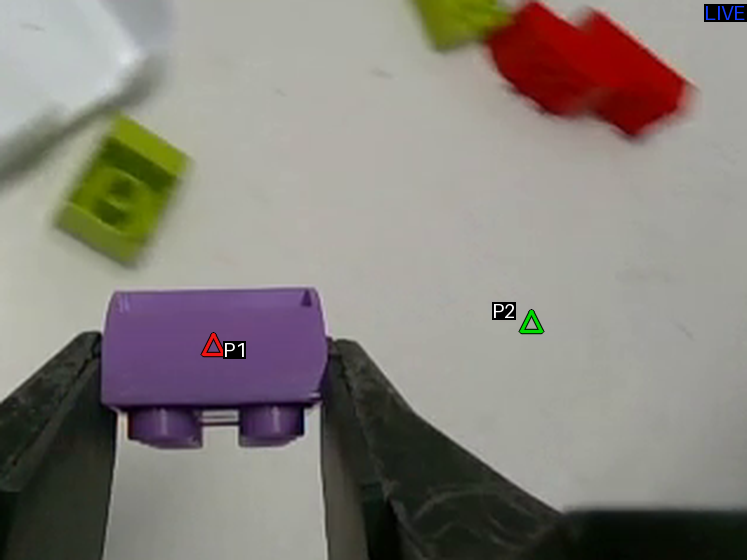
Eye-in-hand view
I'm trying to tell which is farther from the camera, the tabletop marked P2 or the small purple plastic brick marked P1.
the tabletop
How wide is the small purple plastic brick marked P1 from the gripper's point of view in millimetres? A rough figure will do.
20mm
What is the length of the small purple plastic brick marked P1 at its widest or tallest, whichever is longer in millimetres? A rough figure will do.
31mm
